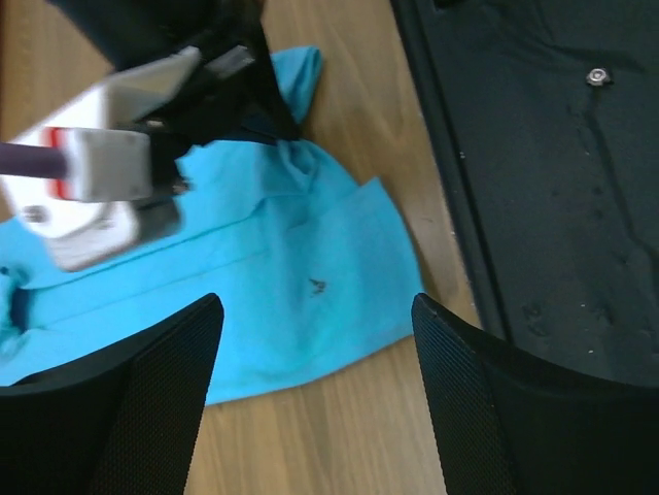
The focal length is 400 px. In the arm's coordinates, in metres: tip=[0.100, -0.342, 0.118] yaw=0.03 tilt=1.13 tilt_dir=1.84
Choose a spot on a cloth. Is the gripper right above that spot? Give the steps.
Cloth: pixel (303, 252)
Where the gripper would land: (396, 313)
Gap right in the picture ≈ -0.061 m
Gap up in the picture ≈ 0.042 m
Picture right, in the arm's axes = (cos(yaw), sin(yaw)) = (cos(0.03), sin(0.03)) = (1.000, 0.030)
Picture up, in the arm's axes = (-sin(yaw), cos(yaw)) = (-0.030, 1.000)
Move = gap right × picture right + gap up × picture up = -0.061 × (1.000, 0.030) + 0.042 × (-0.030, 1.000) = (-0.062, 0.040) m
Target = tip + move = (0.100, -0.342) + (-0.062, 0.040) = (0.038, -0.302) m
Distance to move = √((-0.062)² + 0.040²) = 0.074 m
Lined up (within 0.02 m)? 0.074 ≥ 0.02, so no
